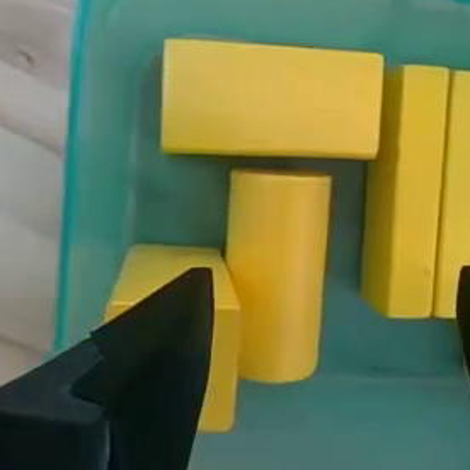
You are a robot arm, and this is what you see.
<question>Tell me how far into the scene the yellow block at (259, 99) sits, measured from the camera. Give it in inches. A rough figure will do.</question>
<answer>about 6 in</answer>
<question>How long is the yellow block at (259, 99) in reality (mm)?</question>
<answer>about 57 mm</answer>
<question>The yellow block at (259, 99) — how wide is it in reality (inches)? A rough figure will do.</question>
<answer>about 1 in</answer>
